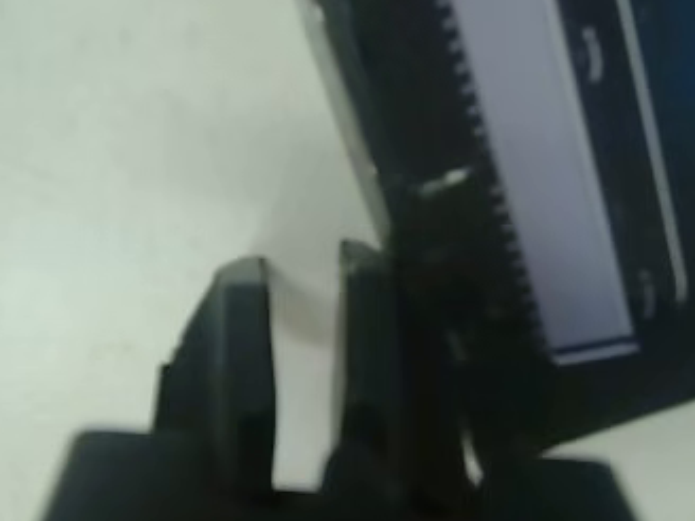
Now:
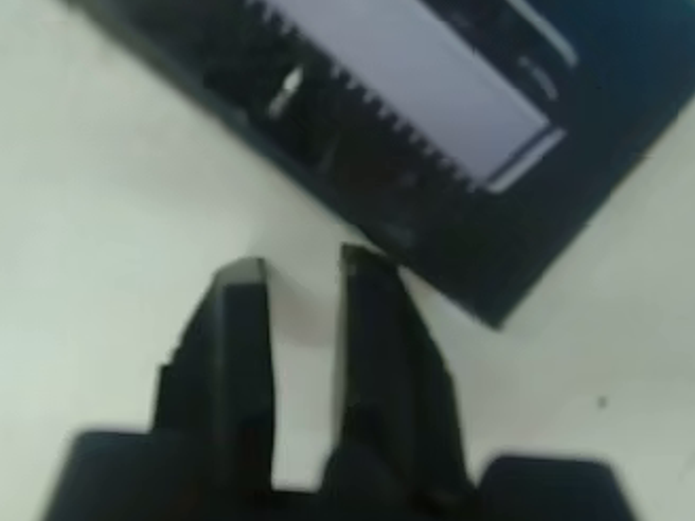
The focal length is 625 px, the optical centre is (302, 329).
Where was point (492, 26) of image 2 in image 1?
moved
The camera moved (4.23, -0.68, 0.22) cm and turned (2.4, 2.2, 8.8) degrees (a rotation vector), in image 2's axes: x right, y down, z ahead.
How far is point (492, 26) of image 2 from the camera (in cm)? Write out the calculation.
In image 1: it moved, so can't triangulate
Estimated depth ~ 8.7 cm
